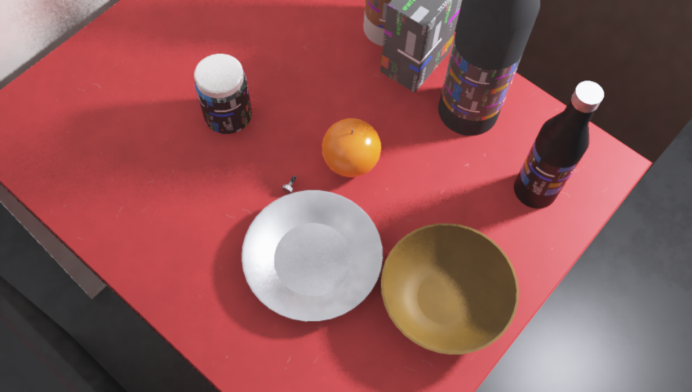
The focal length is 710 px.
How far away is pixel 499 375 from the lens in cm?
165.4

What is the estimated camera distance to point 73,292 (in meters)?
1.724

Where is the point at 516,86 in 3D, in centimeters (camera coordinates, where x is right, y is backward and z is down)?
(25.3, -106.1, -16.3)

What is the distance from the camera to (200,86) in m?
0.926

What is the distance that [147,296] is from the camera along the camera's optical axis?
90.5cm

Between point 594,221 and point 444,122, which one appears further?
point 444,122

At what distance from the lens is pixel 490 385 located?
1.643 m

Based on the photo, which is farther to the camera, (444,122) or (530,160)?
(444,122)

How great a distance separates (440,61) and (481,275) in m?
0.344

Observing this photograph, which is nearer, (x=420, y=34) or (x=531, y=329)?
(x=420, y=34)

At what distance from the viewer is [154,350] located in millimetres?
1665

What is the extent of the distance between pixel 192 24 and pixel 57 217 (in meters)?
0.362

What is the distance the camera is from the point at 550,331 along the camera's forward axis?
1.703 meters

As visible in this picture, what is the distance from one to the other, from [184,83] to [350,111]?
248 mm

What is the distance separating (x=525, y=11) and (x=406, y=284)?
0.360 m

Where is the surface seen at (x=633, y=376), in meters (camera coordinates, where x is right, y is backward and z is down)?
(0.669, -1.658, 0.420)

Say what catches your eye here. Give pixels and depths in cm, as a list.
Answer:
- bottle [557, 149]: 84.2 cm
- jar [223, 93]: 92.5 cm
- box [417, 38]: 94.9 cm
- plate [312, 256]: 92.9 cm

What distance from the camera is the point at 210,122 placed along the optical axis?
0.994 m
